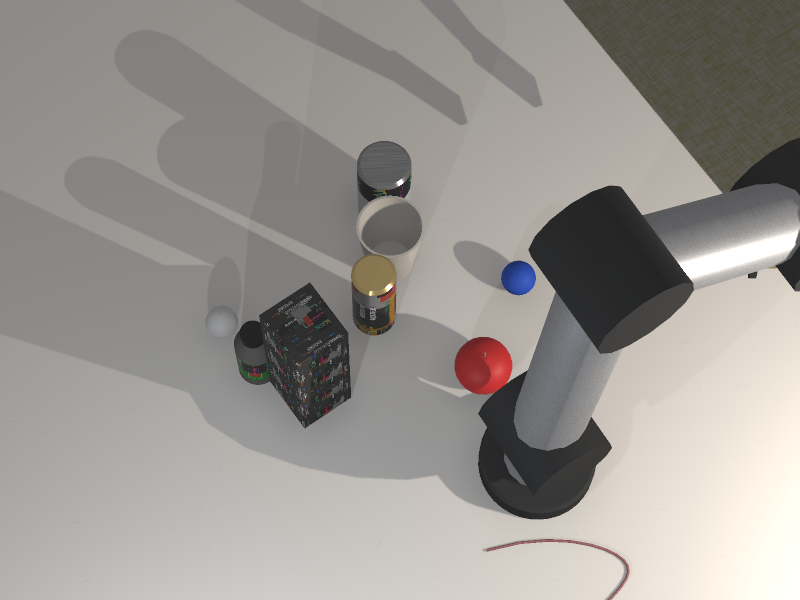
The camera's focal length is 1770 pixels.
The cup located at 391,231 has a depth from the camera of 2.20 m.
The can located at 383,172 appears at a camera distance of 2.13 m.
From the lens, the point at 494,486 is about 2.07 m away.
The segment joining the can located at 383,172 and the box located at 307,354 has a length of 0.30 m.
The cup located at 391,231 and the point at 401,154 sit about 0.11 m from each other.
